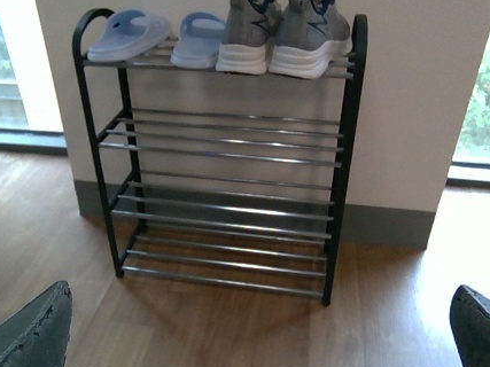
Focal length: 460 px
Figure out the length of the pale blue moulded slide sandal at <133, 31>. Tell me briefly.

Along its longest axis, the pale blue moulded slide sandal at <133, 31> measures 155 mm.

